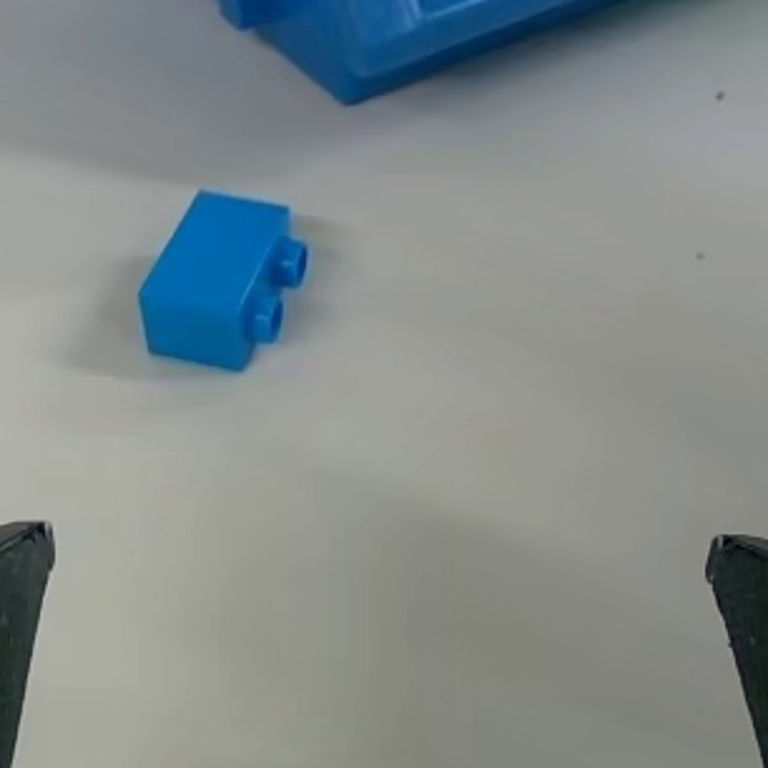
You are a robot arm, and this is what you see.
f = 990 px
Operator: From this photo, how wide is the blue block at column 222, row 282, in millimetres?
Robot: 26 mm.
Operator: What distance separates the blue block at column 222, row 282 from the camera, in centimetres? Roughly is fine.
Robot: 18 cm.
